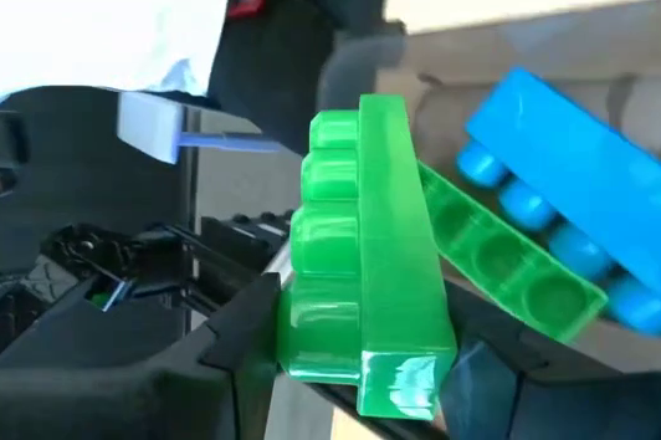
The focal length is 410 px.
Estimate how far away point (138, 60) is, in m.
0.703
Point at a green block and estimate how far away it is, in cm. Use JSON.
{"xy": [364, 333], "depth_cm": 8.1}
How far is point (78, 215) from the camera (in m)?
1.977
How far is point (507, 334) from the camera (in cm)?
7.1
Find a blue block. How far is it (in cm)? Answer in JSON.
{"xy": [624, 198], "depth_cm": 16.1}
